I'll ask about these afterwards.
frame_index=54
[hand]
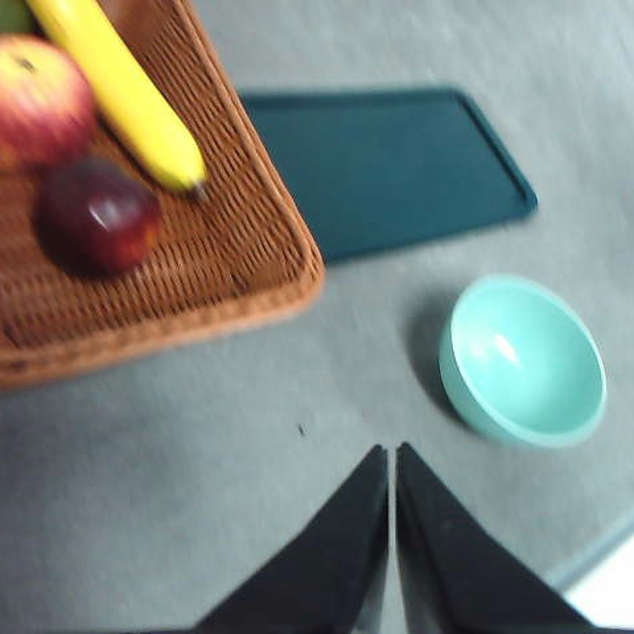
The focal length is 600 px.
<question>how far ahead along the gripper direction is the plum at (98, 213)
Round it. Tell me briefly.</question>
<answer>Around 0.20 metres forward.</answer>
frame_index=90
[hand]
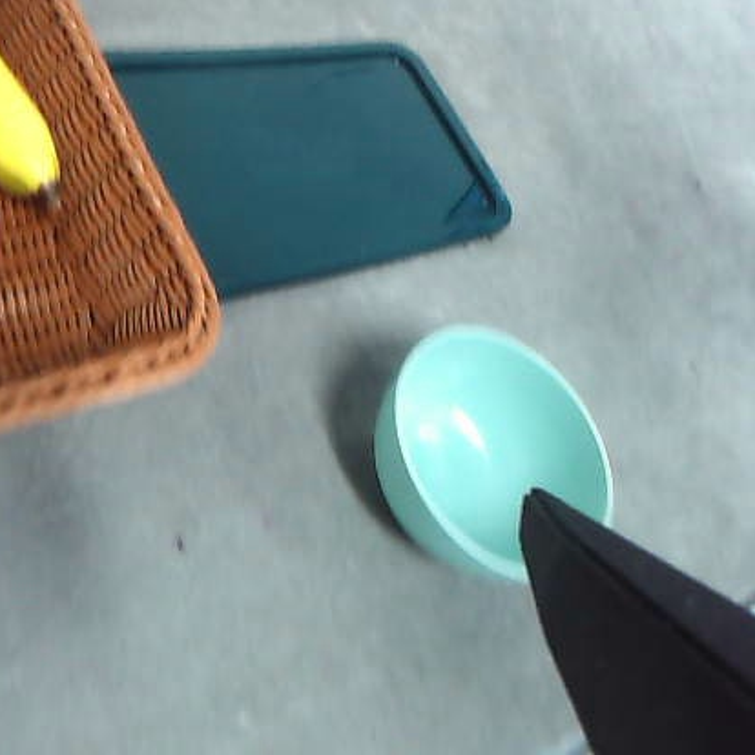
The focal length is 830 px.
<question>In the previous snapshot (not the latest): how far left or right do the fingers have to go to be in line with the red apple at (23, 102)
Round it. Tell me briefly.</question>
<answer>Close to 0.19 metres left.</answer>
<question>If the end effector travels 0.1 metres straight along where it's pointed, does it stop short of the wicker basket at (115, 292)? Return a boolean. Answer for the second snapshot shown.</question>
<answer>true</answer>
